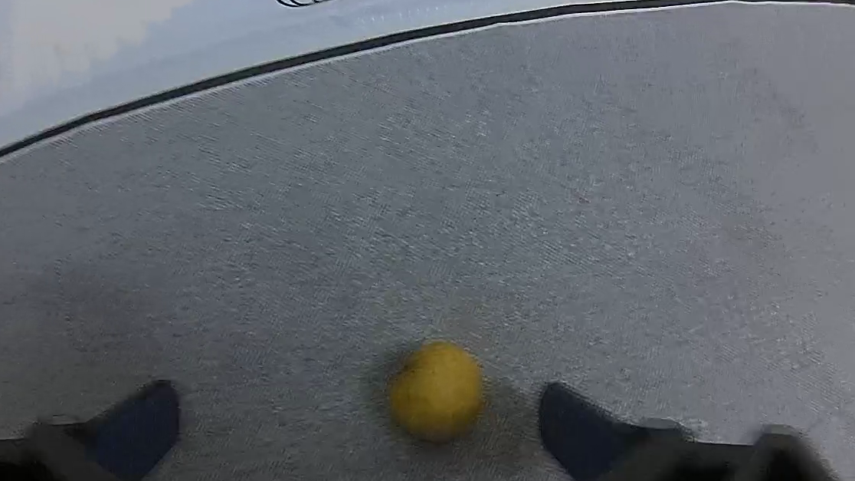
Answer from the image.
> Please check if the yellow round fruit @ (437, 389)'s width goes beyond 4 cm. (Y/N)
N
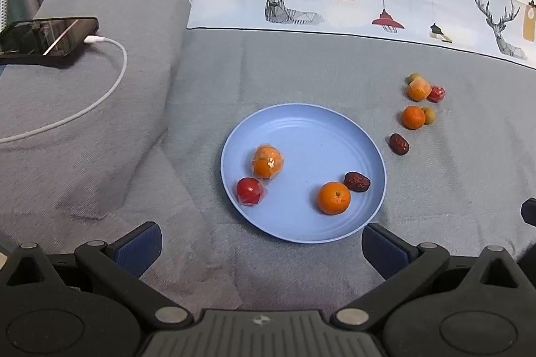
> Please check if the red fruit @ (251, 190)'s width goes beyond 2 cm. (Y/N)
Y
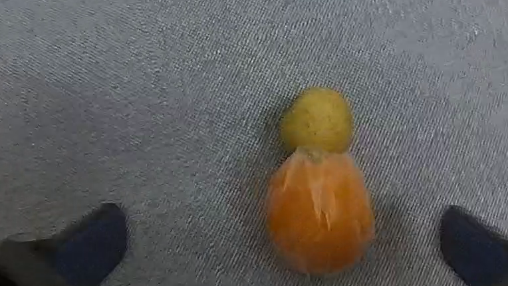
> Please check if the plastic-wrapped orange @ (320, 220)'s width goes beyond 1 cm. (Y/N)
Y
